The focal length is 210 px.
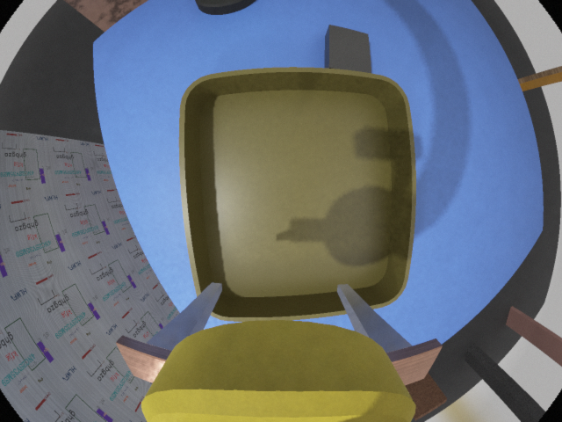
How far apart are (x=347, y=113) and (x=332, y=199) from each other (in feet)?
0.31

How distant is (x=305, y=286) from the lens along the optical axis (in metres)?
0.23

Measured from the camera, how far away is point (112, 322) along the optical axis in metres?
0.33

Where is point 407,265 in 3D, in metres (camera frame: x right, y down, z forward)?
(0.133, 0.057, 0.183)

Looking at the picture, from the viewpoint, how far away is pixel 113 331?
317 mm

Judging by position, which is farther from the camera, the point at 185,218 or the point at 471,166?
the point at 471,166

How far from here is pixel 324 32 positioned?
18.6cm

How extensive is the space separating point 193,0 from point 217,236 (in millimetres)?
344

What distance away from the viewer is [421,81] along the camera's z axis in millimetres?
196

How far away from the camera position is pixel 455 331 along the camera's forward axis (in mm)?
258

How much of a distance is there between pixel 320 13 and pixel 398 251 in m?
0.32

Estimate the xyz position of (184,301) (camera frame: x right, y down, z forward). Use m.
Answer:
(-0.124, 0.117, 0.229)

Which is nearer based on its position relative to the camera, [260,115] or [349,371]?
[349,371]

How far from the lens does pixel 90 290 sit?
0.31 metres

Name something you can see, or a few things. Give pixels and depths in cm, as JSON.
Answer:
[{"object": "block", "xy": [347, 49], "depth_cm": 16.8}, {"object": "tray", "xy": [297, 190], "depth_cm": 21.0}]

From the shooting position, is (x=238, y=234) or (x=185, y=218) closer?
(x=185, y=218)

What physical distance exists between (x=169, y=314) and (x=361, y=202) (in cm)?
66.4

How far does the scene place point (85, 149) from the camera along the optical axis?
0.42m
